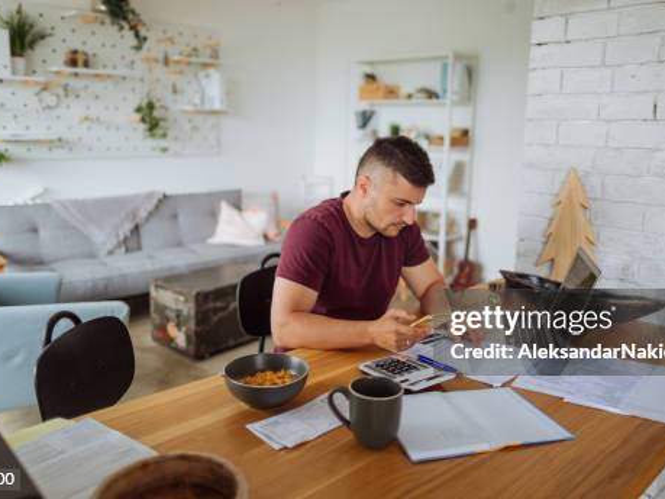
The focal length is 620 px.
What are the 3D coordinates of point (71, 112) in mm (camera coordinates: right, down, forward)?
(-1808, -950, 4365)

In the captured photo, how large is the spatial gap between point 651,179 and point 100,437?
159 centimetres

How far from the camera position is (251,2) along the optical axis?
5.26 metres

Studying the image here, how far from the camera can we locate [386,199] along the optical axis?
5.45 ft

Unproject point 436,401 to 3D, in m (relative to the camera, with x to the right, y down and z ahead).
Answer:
(0.20, 0.29, 1.19)

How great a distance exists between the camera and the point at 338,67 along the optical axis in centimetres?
573

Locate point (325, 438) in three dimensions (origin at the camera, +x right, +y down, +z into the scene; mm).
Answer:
(-12, 322, 1055)

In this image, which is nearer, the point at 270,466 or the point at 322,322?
the point at 270,466

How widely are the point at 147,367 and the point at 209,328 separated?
1.26 ft

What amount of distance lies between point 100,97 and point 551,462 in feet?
14.0

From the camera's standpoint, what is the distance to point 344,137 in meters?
5.76

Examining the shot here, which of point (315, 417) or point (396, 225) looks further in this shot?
point (396, 225)

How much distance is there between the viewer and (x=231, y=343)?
11.9 ft

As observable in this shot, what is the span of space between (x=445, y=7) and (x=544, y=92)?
320 centimetres

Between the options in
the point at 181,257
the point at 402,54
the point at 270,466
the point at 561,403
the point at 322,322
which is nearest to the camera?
the point at 270,466

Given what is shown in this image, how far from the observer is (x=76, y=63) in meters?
4.25

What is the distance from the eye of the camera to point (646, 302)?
166 cm

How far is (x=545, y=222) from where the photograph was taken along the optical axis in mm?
2045

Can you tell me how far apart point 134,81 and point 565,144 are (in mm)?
3603

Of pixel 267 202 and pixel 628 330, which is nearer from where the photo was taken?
pixel 628 330

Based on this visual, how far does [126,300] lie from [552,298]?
3594mm

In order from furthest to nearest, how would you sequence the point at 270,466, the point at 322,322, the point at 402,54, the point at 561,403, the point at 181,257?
the point at 402,54 > the point at 181,257 > the point at 322,322 > the point at 561,403 > the point at 270,466

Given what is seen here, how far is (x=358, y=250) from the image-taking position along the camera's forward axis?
175cm
